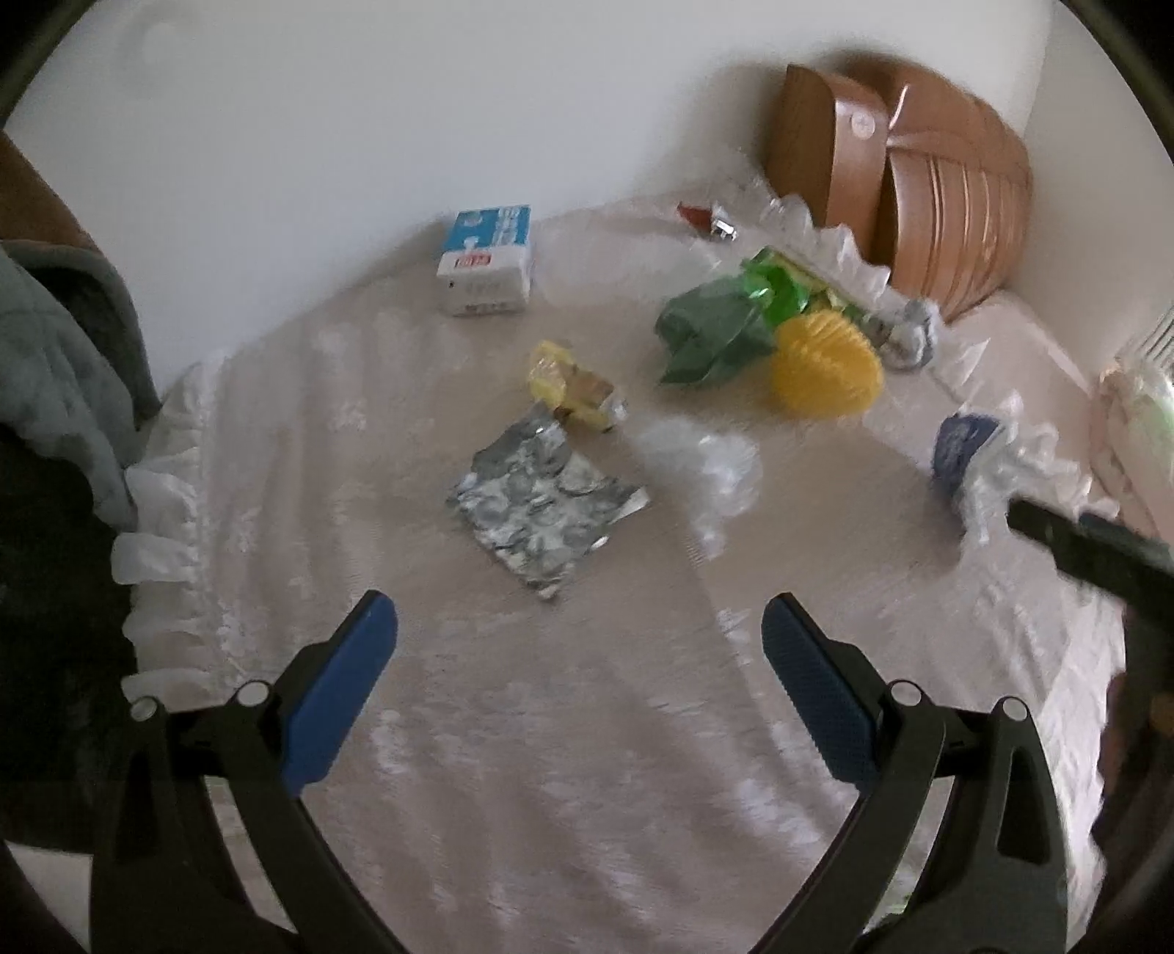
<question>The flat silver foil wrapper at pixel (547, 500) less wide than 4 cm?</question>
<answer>no</answer>
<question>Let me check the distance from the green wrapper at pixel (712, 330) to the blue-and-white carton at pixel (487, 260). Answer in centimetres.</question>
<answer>16 cm</answer>
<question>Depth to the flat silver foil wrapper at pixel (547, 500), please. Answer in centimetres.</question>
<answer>24 cm</answer>
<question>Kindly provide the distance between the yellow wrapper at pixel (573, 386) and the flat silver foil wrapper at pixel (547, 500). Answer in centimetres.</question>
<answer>7 cm</answer>
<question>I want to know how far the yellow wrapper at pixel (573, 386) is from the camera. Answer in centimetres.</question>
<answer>25 cm</answer>
